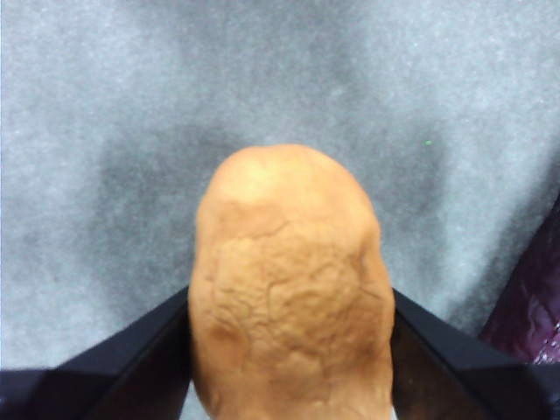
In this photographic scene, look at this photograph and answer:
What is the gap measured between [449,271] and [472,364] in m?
0.081

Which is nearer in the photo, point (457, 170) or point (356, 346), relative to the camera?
point (356, 346)

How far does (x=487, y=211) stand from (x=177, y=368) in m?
0.125

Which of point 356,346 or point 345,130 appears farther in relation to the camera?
point 345,130

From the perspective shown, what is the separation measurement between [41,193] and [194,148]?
0.191 ft

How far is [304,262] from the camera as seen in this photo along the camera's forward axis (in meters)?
0.085

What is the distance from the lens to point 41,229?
0.484 ft

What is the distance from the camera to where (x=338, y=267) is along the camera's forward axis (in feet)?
0.282

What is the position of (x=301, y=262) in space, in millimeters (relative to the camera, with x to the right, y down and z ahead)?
(3, 11, 85)

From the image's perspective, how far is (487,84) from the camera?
154 mm

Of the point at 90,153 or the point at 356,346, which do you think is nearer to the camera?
the point at 356,346

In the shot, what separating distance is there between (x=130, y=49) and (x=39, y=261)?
0.085m

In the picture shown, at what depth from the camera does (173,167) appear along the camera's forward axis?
0.149 metres

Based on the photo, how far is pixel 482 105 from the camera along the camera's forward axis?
154 millimetres

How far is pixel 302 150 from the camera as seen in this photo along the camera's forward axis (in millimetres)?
101

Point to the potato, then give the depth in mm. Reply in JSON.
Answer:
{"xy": [289, 290], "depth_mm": 84}

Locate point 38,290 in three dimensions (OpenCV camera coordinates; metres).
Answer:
(-0.092, 0.030, 0.148)

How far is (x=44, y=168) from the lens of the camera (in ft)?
0.483
